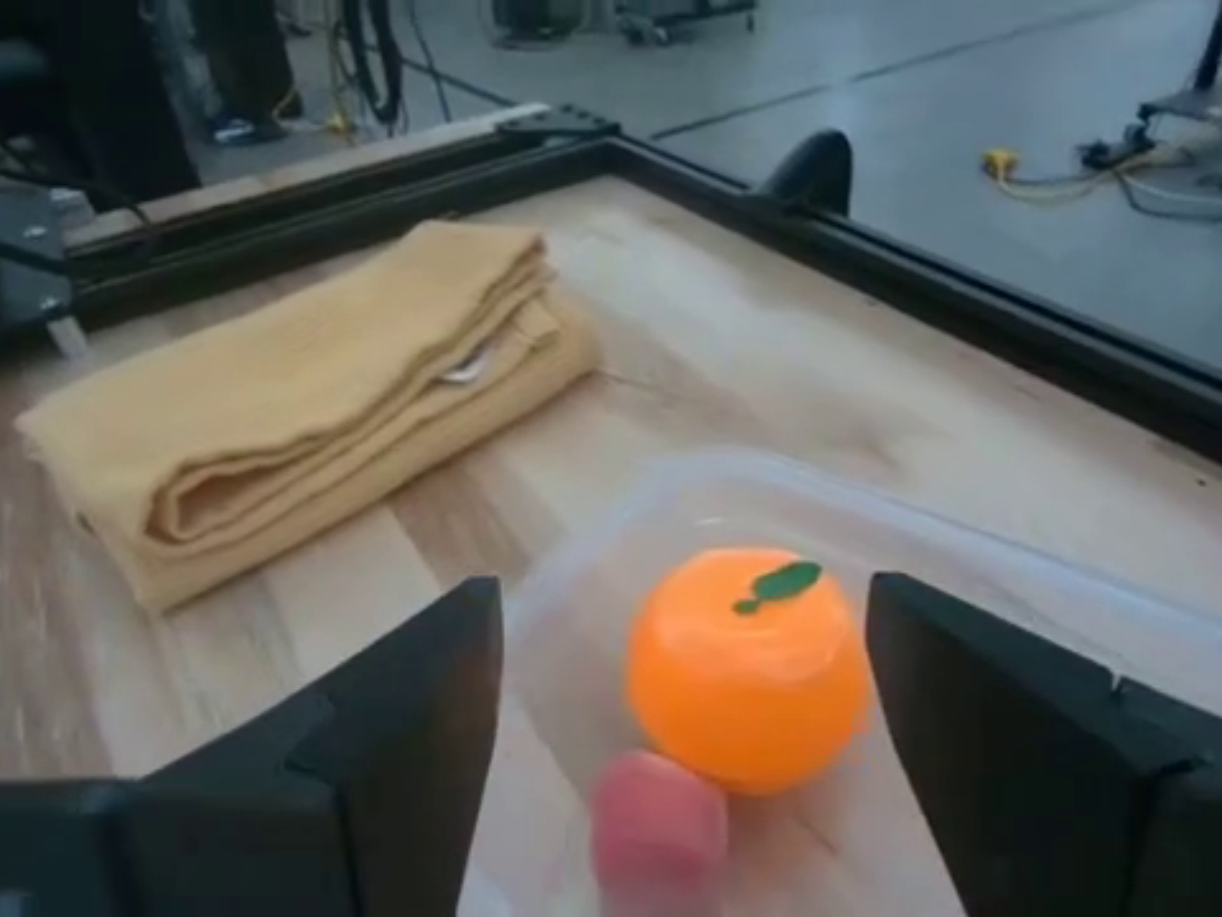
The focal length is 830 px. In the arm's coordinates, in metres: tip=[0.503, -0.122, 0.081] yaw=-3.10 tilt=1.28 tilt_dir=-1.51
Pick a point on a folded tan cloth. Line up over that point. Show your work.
Folded tan cloth: pixel (314, 393)
Spot straight below the gripper: (684, 895)
Gap right in the image ≈ -0.114 m
Gap up in the image ≈ 0.163 m
Image right, in the arm's axes = (cos(yaw), sin(yaw)) = (cos(-3.10), sin(-3.10)) = (-0.999, -0.042)
Image up, in the arm's axes = (-sin(yaw), cos(yaw)) = (0.042, -0.999)
Move = gap right × image right + gap up × image up = -0.114 × (-0.999, -0.042) + 0.163 × (0.042, -0.999) = (0.121, -0.158) m
New position = tip + move = (0.503, -0.122) + (0.121, -0.158) = (0.624, -0.280) m
Length of the move = √(0.121² + (-0.158)²) = 0.199 m
Lined up before the move (within 0.02 m)? 0.199 ≥ 0.02, so no
